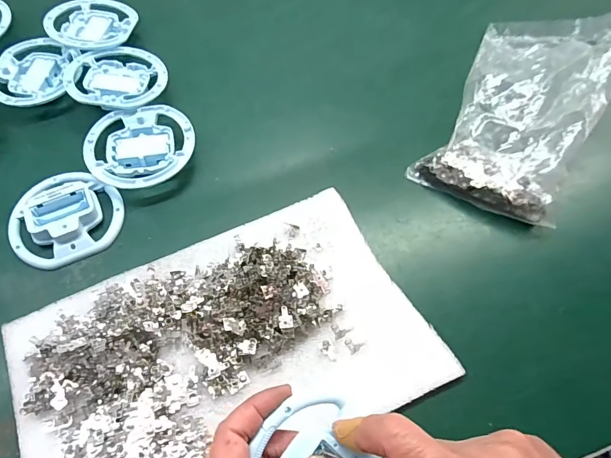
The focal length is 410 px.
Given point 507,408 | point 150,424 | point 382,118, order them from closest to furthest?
point 150,424 → point 507,408 → point 382,118

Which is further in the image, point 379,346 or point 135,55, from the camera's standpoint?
point 135,55

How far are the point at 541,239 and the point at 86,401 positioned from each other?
409 millimetres

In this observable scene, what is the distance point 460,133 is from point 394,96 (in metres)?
0.099

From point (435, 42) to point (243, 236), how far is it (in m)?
0.361

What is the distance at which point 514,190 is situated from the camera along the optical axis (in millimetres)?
404

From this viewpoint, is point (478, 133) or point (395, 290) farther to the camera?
point (478, 133)

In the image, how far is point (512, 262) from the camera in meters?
0.386

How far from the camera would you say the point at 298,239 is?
1.173ft

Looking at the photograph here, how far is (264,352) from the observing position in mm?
295

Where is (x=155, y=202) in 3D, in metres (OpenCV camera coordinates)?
(-0.145, -0.025, 0.378)

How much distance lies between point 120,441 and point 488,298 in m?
0.307

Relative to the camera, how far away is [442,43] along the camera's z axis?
542 millimetres

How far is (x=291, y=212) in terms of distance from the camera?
14.61 inches

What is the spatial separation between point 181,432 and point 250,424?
0.236ft

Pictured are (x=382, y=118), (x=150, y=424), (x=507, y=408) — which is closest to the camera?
(x=150, y=424)

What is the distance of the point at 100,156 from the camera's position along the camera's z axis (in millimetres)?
381

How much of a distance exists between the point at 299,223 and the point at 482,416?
203 millimetres

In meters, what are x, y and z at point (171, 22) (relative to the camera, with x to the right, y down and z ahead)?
(-0.186, -0.280, 0.569)

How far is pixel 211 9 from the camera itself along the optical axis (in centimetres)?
60.9

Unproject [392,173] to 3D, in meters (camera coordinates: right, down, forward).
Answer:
(0.080, -0.052, 0.423)

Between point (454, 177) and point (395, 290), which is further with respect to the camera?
point (454, 177)

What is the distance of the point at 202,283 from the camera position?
0.317 metres
